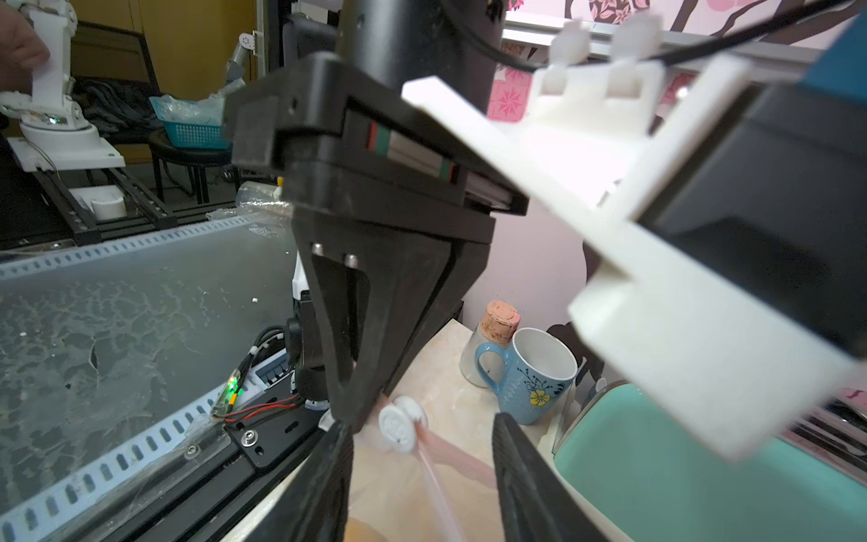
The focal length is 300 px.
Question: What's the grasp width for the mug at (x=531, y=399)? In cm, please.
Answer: Just about 11.2 centimetres.

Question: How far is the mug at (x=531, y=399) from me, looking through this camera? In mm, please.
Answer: I'd say 371 millimetres.

